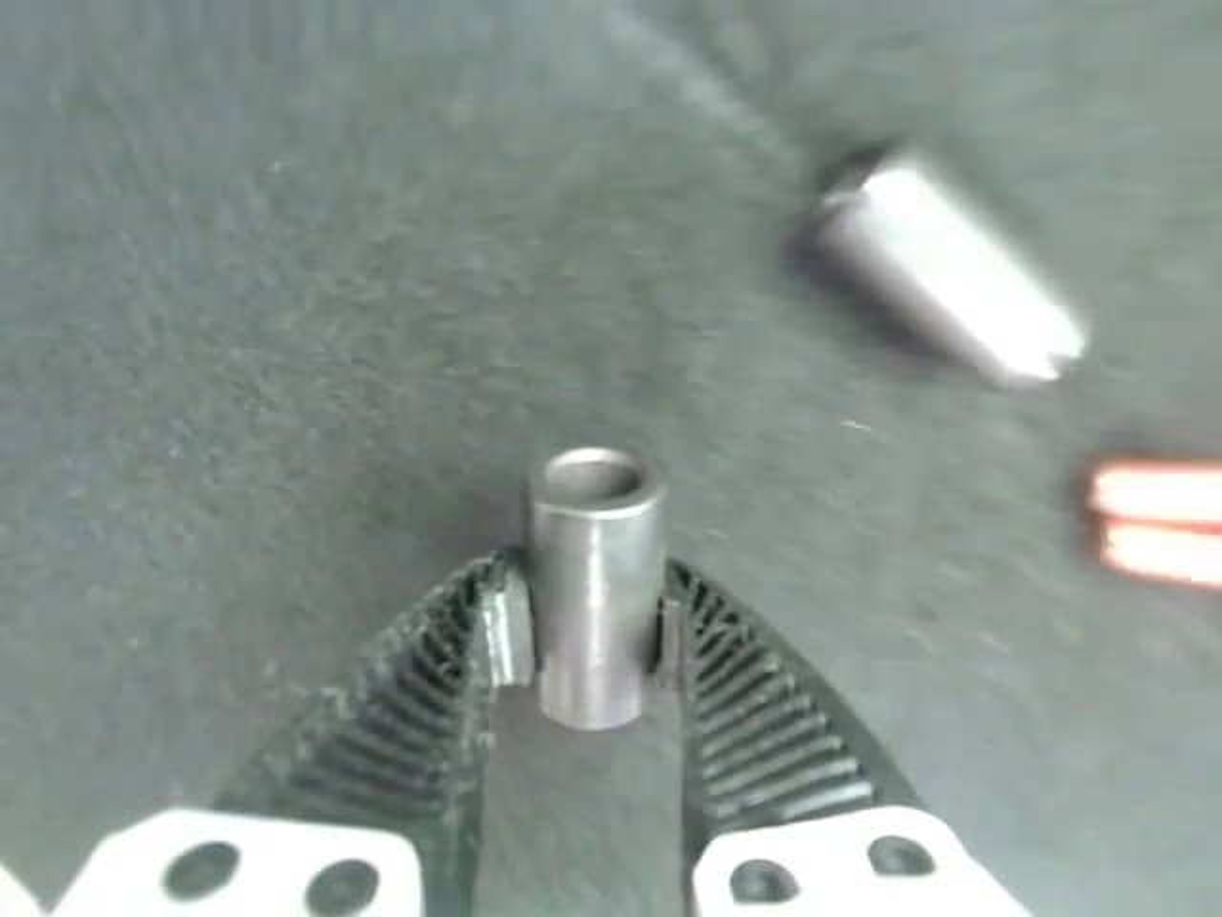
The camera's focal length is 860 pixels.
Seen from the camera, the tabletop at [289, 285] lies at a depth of 15 cm.
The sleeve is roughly 2 cm across.
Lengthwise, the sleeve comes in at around 4 cm.
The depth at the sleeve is 11 cm.
